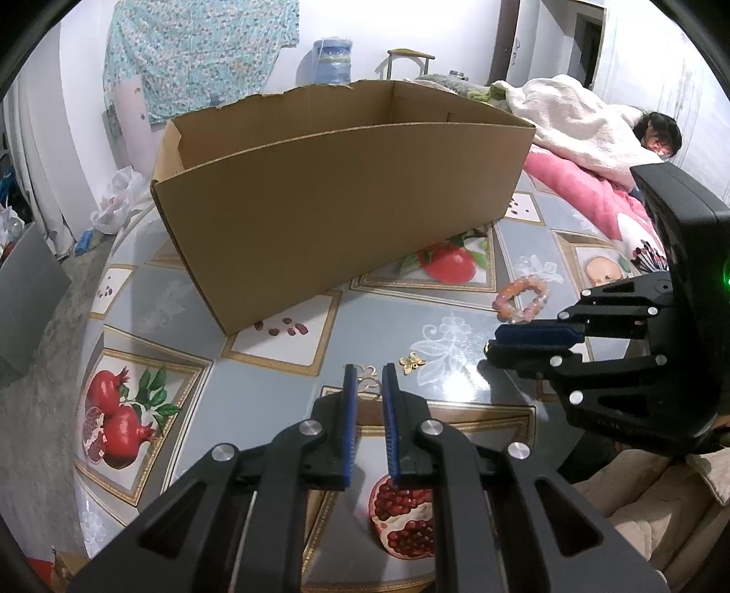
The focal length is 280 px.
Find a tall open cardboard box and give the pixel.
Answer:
[346, 200]

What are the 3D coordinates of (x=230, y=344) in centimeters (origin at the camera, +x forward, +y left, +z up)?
(15.8, 8.3, -2.3)

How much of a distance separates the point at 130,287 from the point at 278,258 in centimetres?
16.5

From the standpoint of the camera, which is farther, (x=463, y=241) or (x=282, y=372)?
(x=463, y=241)

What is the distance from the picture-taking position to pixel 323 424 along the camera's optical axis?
0.260 ft

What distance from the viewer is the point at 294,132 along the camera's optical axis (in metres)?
0.268

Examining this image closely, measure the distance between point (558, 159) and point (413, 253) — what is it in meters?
0.377

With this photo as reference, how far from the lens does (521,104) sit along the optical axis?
15.95 inches

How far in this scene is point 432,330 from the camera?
171 mm

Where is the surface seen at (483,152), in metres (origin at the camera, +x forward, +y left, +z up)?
(0.164, -0.084, 0.109)

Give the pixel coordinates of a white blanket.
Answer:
(575,122)

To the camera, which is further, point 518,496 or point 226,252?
point 226,252

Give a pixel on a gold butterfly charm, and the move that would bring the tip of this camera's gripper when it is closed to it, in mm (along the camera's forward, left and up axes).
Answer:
(413, 362), offset (25, -28, 3)

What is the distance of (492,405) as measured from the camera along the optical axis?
0.460ft

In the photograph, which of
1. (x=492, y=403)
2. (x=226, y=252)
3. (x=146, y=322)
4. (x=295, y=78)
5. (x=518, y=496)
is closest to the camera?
(x=518, y=496)

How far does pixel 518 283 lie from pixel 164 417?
26.1 cm

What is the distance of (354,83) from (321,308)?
281 mm

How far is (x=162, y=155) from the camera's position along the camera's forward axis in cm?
10.6

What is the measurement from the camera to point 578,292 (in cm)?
19.8

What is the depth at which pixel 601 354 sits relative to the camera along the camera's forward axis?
0.522 ft
